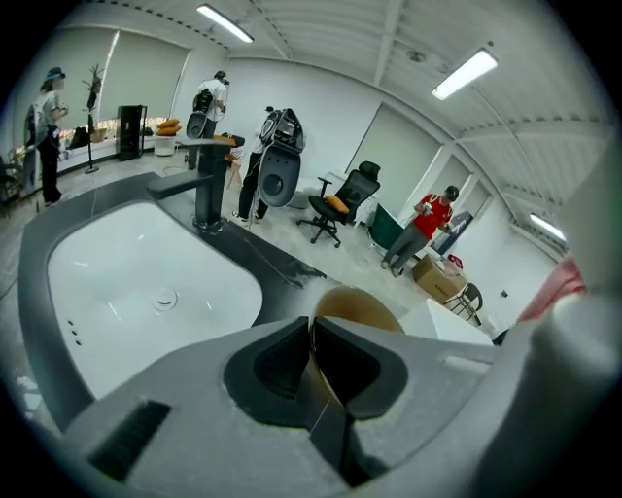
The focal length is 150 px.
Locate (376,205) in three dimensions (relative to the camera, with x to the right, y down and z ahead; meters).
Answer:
(1.356, -0.789, 2.856)

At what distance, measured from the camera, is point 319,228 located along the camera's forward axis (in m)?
2.226

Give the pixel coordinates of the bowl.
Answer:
(362,306)

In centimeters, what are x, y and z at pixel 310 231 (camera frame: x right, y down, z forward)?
(-1.0, -17.8, 205.1)

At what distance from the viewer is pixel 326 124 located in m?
2.458

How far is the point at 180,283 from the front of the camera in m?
0.186

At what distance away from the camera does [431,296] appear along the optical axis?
2.098 meters

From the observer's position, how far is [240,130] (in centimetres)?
272.9

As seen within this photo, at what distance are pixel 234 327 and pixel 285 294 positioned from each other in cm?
10.0

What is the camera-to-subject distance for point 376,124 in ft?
7.609

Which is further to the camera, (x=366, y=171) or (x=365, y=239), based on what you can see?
(x=365, y=239)

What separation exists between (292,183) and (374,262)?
5.701 ft

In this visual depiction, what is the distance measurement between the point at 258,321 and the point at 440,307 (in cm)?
125.7

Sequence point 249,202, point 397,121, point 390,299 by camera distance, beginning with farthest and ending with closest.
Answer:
1. point 397,121
2. point 390,299
3. point 249,202

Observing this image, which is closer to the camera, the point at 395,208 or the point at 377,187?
the point at 377,187

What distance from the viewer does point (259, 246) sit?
0.309 m

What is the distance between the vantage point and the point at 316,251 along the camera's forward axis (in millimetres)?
1751

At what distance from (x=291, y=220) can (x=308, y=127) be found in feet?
6.878
